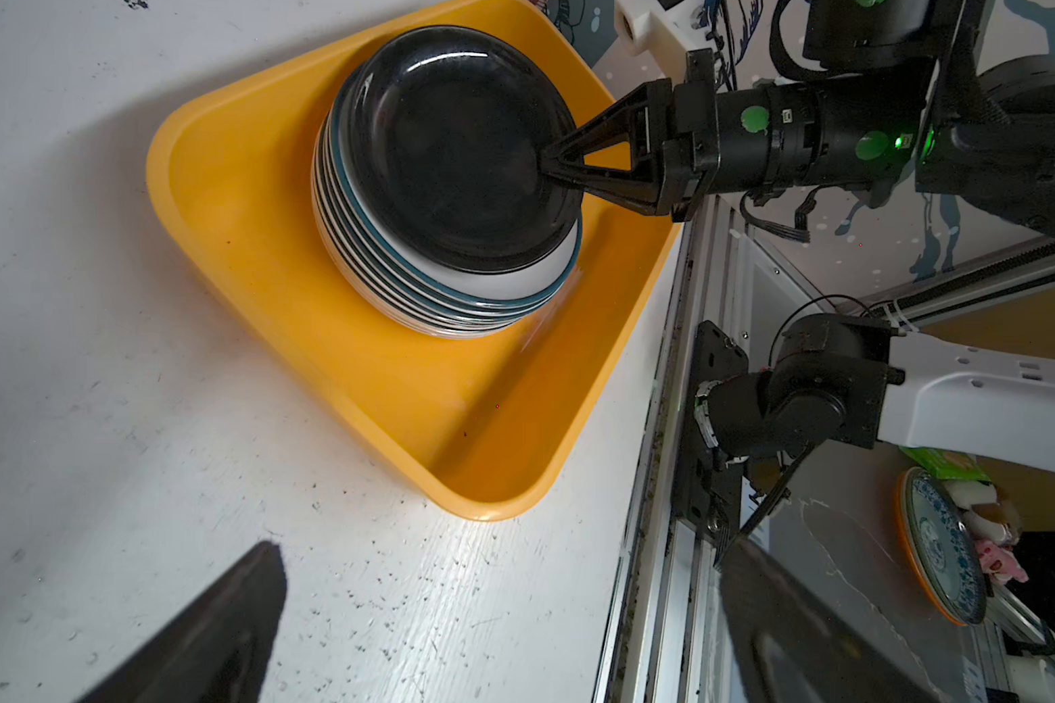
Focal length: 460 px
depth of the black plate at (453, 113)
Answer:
Looks like 11.8 inches.
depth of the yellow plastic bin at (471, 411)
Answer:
Looks like 12.1 inches.
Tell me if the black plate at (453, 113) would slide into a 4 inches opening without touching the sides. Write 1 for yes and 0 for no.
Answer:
0
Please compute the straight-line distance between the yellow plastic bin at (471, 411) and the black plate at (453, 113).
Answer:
They're about 7.3 inches apart.
